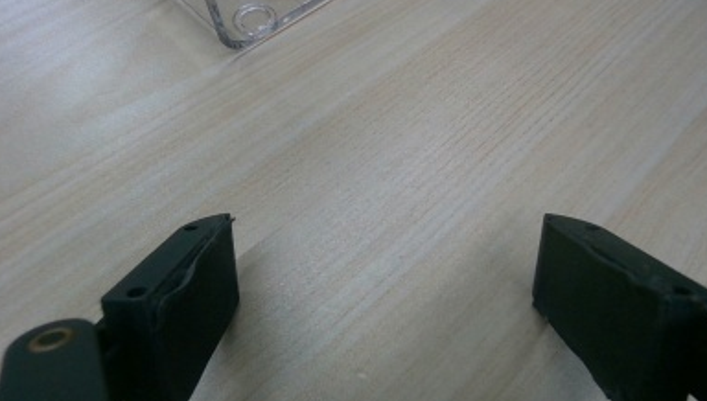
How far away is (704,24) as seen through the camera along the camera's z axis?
16.5 cm

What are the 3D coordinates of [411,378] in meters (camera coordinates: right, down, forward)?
(0.015, 0.045, 0.100)

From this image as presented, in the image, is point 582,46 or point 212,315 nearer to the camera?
point 212,315

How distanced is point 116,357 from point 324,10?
0.485 feet

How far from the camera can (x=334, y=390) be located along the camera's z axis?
9.8 centimetres

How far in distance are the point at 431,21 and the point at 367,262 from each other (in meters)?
0.11

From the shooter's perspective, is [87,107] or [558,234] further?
[87,107]

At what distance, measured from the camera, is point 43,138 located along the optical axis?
0.429 feet

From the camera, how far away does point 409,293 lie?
0.362ft

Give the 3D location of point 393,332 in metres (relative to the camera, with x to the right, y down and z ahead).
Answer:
(0.011, 0.035, 0.105)

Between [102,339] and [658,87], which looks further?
[658,87]

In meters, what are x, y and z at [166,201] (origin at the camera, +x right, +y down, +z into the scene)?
(-0.057, 0.000, 0.122)

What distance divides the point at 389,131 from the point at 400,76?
0.03 m

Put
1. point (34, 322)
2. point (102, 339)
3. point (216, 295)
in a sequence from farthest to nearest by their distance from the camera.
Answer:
1. point (34, 322)
2. point (216, 295)
3. point (102, 339)

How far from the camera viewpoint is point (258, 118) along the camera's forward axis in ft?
0.45

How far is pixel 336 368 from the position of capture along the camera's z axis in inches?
3.96

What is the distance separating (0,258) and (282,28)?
120 mm

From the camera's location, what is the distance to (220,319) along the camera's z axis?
83mm

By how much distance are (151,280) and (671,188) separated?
0.496 ft

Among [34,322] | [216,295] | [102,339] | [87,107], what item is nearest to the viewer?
[102,339]

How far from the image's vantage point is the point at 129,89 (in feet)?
0.47

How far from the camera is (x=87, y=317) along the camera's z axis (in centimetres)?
10.5

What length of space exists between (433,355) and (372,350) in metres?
0.02
